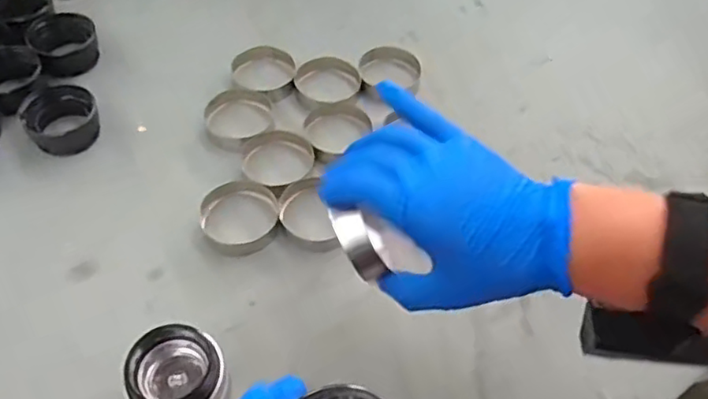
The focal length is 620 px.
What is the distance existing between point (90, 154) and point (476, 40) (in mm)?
413

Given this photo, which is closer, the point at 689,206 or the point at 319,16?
the point at 689,206

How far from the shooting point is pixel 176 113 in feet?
1.979

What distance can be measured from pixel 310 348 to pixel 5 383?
21.2cm

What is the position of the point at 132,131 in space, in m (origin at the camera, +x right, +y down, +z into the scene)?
(-0.208, -0.064, 0.584)

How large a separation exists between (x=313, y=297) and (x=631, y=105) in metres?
0.393

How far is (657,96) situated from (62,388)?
0.626m

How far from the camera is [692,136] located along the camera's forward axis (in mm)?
637

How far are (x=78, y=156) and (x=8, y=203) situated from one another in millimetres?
71

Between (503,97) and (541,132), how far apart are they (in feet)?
0.188

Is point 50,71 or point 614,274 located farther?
point 50,71

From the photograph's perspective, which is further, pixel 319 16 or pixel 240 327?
pixel 319 16

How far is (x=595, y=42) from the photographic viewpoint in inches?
28.64

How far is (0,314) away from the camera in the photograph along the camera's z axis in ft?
1.504

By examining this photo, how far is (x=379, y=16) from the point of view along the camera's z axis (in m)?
0.730

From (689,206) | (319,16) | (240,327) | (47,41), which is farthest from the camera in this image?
(319,16)

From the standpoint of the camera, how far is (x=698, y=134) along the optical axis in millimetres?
640

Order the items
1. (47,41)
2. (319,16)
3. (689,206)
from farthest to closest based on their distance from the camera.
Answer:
1. (319,16)
2. (47,41)
3. (689,206)

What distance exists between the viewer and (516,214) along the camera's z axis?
1.104ft

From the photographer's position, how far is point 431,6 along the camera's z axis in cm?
73.6

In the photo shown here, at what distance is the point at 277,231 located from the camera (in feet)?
1.722

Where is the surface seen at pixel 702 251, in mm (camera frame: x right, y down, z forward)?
(177, 26, 316)

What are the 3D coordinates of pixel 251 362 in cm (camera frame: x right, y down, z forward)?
(-7.4, 11.8, 45.1)
